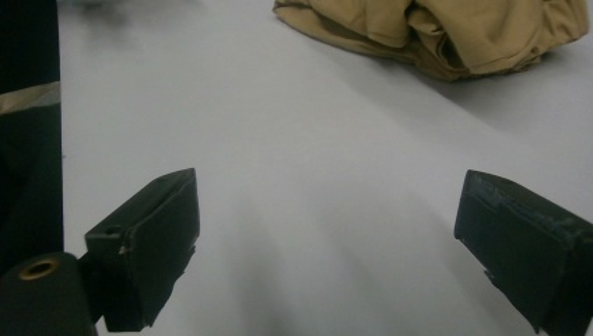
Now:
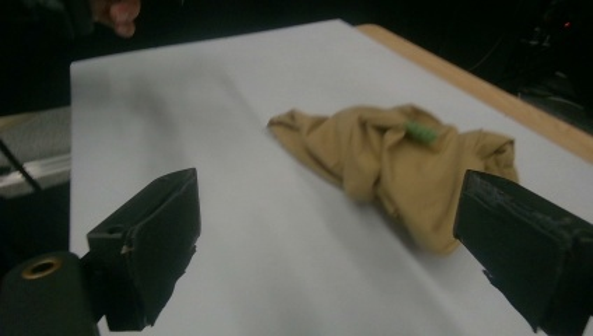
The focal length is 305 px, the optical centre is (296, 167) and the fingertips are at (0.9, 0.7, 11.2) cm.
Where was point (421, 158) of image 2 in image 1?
out of view
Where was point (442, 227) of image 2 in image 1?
[499, 38]
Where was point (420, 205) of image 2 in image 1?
[469, 12]
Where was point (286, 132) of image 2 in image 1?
[295, 12]
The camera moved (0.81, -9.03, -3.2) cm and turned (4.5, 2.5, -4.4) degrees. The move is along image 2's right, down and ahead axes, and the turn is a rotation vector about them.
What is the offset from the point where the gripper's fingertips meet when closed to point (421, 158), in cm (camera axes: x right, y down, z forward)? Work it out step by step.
Match in image 1: out of view, so can't triangulate
Depth by eye ≈ 22.9 cm
Right of the camera = (x - centre x) × depth / focal length = (421 - 296) × 22.9 / 305 = 9.4 cm
Down from the camera = (y - centre y) × depth / focal length = (158 - 167) × 22.9 / 305 = -0.7 cm
From the fingertips = (right, down, depth) - fingertips = (9.4, -0.7, 22.9) - (0.9, 0.7, 11.2) = (8.5, -1.4, 11.7) cm
Would the fingertips close on that exact spot? no
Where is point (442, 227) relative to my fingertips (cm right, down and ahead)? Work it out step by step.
Match in image 1: (499, 38)
Lens distortion: small
With the camera's turn undone = (499, 38) rotated by (-4.5, -2.5, 4.4) degrees = (483, 83)
Parallax in y = 83 - 227 = -144 px
Pixels from centre = 83 - 167 = -84 px
Depth = (focal length × move down - pixels from centre × move ahead) / parallax = (305 × (-9.03) - (-84) × (-3.2)) / (-144) = (-2754.15 - 268.8) / (-144) = -3022.95 / (-144) = 21.0 cm
Right of the camera ≈ 10.2 cm
Down from the camera ≈ 4.2 cm
From the fingertips = (right, down, depth) - fingertips = (10.2, 4.2, 21.0) - (0.9, 0.7, 11.2) = (9.3, 3.5, 9.8) cm
Would the fingertips close on that exact spot? no
